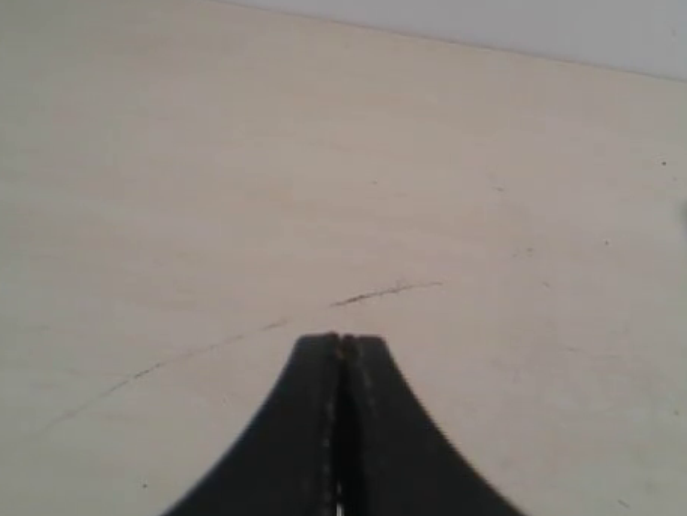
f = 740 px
So how much further back is the surface at x=175, y=151 than the surface at x=373, y=492, then?

approx. 15.0in

Of the surface at x=376, y=495 and the surface at x=423, y=188, which has the smaller depth?

the surface at x=376, y=495

What's the camera depth reading for the surface at x=535, y=62?

approx. 25.1in

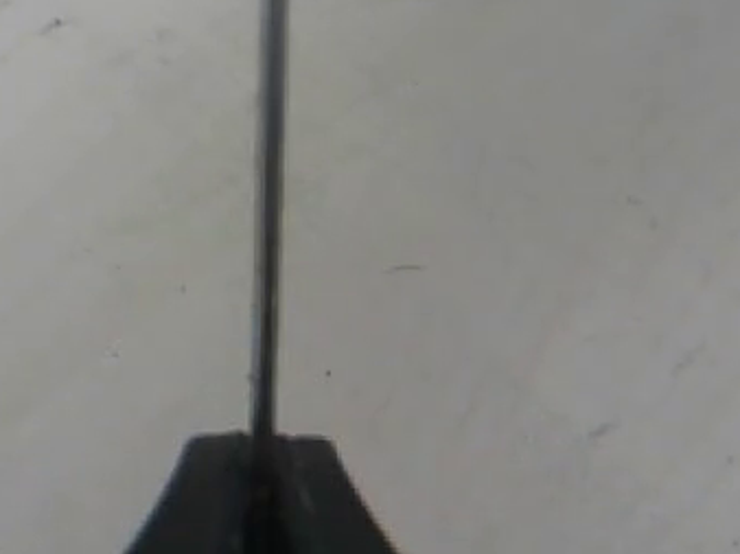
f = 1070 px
What's the camera depth reading for the surface at x=471, y=5?

approx. 8.3in

